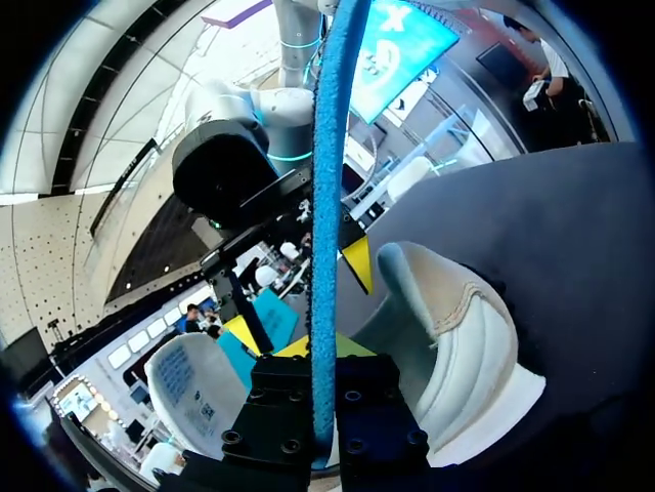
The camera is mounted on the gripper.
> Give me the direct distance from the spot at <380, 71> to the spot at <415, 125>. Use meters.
2.962 m.
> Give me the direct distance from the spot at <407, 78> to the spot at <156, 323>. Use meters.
8.212 m.
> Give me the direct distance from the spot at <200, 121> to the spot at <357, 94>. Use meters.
1.475 m.
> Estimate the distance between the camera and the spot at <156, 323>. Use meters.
5.210 m.
